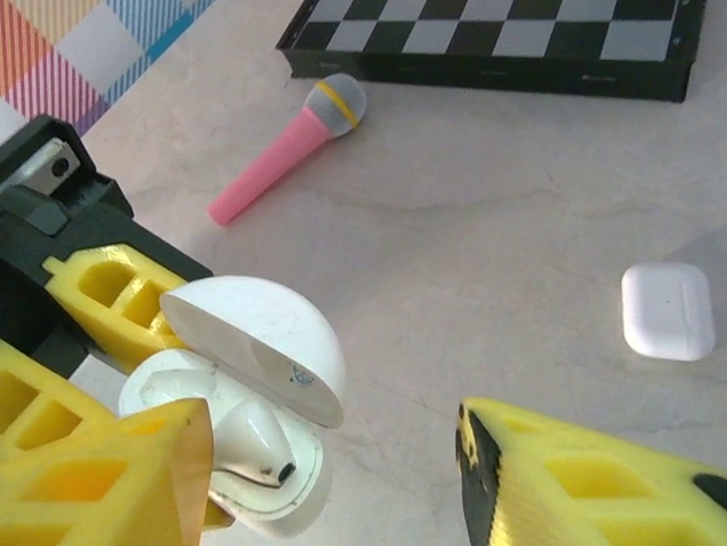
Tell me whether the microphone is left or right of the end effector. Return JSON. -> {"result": "left"}
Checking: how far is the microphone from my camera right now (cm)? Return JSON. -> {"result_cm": 46.8}
